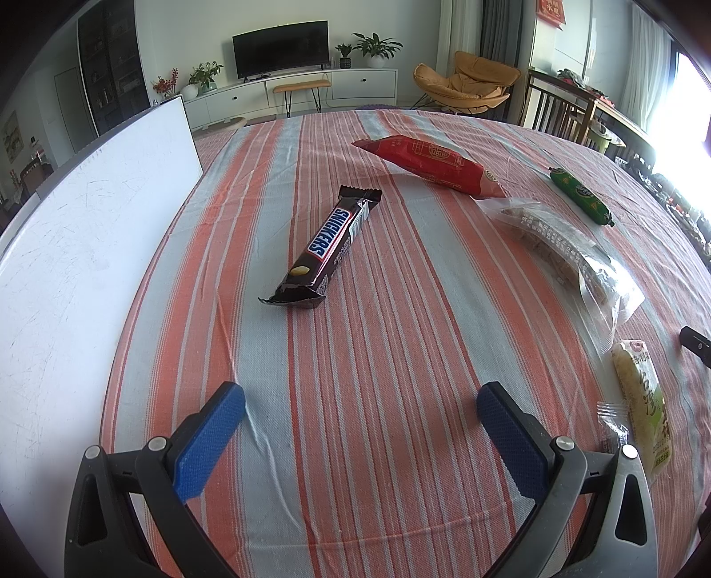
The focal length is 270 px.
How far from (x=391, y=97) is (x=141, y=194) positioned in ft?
8.29

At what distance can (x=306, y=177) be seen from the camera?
0.673 ft

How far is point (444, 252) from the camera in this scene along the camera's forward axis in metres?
0.15

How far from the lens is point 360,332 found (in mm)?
122

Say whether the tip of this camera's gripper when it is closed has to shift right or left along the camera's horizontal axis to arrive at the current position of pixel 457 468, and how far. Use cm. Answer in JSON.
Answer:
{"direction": "right", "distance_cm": 3.7}

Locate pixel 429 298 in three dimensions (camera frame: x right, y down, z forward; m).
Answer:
(0.035, -0.003, 0.133)

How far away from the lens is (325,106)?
1887mm

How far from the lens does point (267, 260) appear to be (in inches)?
5.86

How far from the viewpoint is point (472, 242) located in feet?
0.52

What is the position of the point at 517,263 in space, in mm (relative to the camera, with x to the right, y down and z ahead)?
(99, -25, 149)

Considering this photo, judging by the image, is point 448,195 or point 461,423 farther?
point 448,195

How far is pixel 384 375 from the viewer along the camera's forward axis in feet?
0.36

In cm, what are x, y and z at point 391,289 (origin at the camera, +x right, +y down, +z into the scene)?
(1.6, -0.7, 13.6)

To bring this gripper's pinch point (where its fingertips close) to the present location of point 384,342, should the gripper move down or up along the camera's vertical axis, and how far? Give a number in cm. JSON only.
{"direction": "up", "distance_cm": 1.8}

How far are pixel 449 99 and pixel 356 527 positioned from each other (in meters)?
1.85

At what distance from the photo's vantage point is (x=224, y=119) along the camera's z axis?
5.781 feet

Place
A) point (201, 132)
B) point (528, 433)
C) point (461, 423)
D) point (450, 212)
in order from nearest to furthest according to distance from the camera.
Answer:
point (528, 433) → point (461, 423) → point (450, 212) → point (201, 132)

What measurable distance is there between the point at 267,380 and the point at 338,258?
0.230ft

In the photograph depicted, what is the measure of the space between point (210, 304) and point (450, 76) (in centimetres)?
227.6

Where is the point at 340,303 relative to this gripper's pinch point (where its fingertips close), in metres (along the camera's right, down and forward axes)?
(-0.009, -0.035, 0.000)

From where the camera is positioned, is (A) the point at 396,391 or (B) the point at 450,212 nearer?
(A) the point at 396,391

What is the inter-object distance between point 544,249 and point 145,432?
9.80 inches

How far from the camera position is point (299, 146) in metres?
0.25

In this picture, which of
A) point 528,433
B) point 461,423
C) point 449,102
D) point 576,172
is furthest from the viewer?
point 449,102

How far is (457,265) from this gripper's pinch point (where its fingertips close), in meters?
0.08

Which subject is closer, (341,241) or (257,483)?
(257,483)

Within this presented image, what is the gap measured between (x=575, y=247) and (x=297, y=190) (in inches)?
7.70
